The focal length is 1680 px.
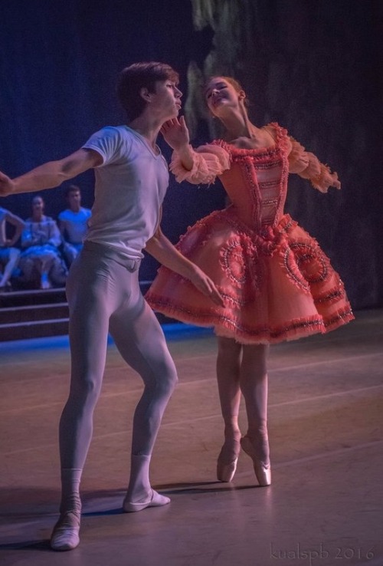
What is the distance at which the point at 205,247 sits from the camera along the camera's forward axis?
6002mm

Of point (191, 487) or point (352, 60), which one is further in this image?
point (352, 60)

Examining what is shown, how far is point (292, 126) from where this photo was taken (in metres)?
17.7

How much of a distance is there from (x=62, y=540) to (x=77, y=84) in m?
13.5

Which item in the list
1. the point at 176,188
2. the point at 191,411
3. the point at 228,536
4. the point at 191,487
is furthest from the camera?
the point at 176,188

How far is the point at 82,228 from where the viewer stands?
1661cm

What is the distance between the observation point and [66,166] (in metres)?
4.63

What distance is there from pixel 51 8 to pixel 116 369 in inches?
285

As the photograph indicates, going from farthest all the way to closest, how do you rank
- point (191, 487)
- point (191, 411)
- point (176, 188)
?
point (176, 188)
point (191, 411)
point (191, 487)

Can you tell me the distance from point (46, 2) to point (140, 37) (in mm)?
1044

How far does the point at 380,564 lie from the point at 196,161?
1.89 m

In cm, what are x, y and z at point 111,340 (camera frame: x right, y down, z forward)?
(-70, 51, 1468)

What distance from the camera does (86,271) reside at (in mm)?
4983

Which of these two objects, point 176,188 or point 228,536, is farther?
point 176,188

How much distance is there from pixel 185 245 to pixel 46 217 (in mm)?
10460

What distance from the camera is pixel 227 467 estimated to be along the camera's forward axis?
6.06 meters

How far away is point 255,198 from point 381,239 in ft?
42.7

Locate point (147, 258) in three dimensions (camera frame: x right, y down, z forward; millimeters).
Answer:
(-474, -268, 18035)

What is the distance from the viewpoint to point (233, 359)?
609cm

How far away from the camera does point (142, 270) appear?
18161 mm

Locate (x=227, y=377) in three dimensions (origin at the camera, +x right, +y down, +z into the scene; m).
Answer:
(0.13, 0.34, 6.09)

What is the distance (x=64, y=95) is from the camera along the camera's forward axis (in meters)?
18.0

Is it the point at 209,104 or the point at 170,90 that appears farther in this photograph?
the point at 209,104
